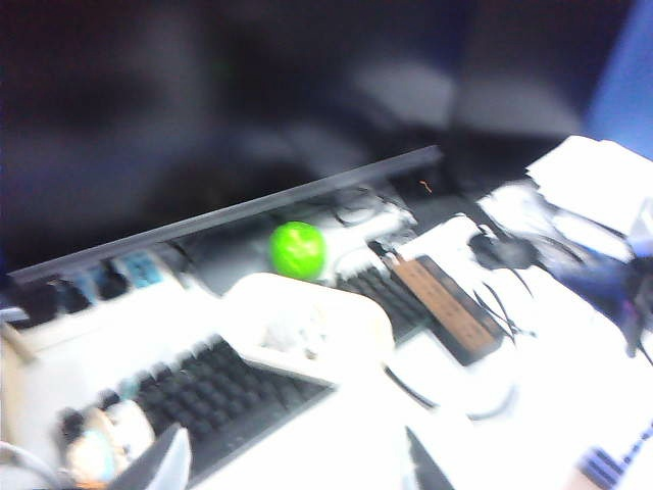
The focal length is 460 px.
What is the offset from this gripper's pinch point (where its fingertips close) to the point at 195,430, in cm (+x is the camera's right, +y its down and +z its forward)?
(-13.0, 14.6, 37.0)

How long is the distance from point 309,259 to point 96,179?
0.284 m

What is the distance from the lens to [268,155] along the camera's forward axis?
0.571 m

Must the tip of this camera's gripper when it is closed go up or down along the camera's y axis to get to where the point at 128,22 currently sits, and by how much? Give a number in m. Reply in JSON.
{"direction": "up", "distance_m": 0.228}

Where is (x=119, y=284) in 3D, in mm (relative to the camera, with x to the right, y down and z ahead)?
(-276, 49, 597)

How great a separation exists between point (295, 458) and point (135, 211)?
31.3cm

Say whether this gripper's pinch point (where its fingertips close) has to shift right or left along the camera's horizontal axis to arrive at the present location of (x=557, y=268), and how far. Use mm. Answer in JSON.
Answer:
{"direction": "right", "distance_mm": 241}

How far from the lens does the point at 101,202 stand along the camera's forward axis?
47.2 cm

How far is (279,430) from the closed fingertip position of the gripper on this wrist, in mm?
449

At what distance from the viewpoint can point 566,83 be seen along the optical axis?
31.72 inches

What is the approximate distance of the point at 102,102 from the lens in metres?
0.420

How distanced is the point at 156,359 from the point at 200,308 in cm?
9.4

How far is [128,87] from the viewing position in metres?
0.427

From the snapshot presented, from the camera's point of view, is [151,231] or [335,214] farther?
[335,214]

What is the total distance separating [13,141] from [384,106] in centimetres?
43.8

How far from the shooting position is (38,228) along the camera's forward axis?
1.468 feet

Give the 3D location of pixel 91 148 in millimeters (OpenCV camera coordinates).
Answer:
(-229, -92, 437)

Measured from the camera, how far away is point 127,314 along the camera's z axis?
60.2cm

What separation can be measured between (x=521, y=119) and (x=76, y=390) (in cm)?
78.9

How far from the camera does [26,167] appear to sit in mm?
410

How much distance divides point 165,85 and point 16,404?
36.2 cm

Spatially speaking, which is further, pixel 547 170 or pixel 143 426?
pixel 547 170

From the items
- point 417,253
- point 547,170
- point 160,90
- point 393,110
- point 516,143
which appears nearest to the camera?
point 160,90

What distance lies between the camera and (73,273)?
1.963ft

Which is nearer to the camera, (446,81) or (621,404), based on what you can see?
(621,404)

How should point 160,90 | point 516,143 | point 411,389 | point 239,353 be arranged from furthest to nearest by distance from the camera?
point 516,143
point 411,389
point 239,353
point 160,90

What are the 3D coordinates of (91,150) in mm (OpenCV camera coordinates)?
(-229, -90, 438)
